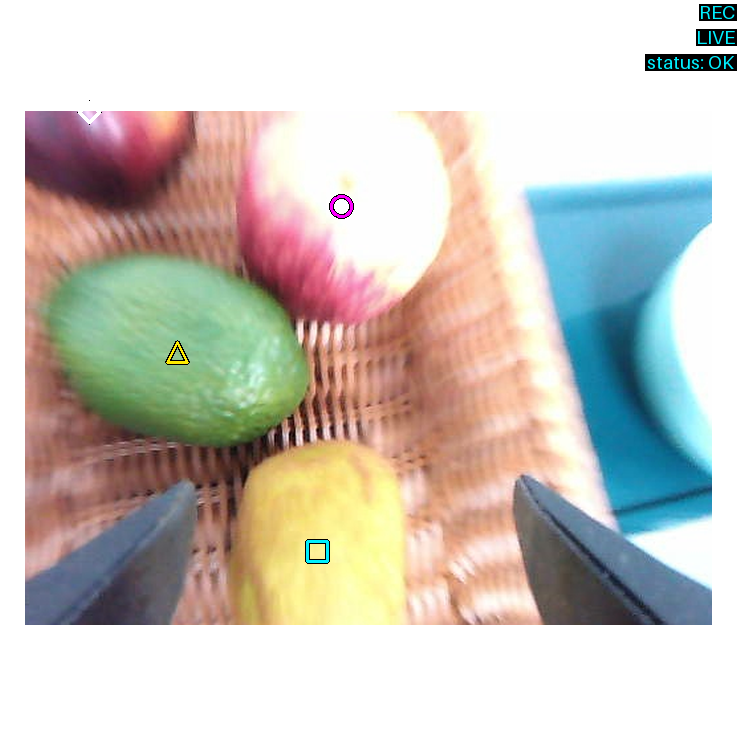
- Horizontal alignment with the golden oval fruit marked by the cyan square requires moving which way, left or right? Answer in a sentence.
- Compared with the jaws, the golden oval fruit marked by the cyan square is off to the left.
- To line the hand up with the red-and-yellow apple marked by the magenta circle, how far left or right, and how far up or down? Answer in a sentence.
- To center the red-and-yellow apple marked by the magenta circle on the tool axis, the gripper moves 6 millimetres left and 48 millimetres up.
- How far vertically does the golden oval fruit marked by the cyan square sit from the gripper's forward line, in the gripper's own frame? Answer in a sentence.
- In the tool frame, the up-or-down offset from the tool line to the golden oval fruit marked by the cyan square is 41 millimetres down.
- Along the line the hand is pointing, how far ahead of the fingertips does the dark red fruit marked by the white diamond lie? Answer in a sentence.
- Counting only the direction the gripper points, the dark red fruit marked by the white diamond is ahead of the jaw tips by 97 millimetres.
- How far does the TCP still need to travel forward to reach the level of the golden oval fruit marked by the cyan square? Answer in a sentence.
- Projected onto the approach axis, the distance from the fingertips to the golden oval fruit marked by the cyan square comes to 34 millimetres.
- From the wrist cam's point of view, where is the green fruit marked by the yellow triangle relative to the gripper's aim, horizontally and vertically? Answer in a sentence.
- Lining the jaws up with the green fruit marked by the yellow triangle requires a translation of 54 millimetres left and 8 millimetres up.
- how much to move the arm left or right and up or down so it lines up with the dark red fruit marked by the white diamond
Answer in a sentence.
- Lining up the fingers on the dark red fruit marked by the white diamond means moving them 84 millimetres left and 75 millimetres up.
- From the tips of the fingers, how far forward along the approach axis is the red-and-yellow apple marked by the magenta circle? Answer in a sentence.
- Projected onto the approach axis, the distance from the fingertips to the red-and-yellow apple marked by the magenta circle comes to 82 millimetres.
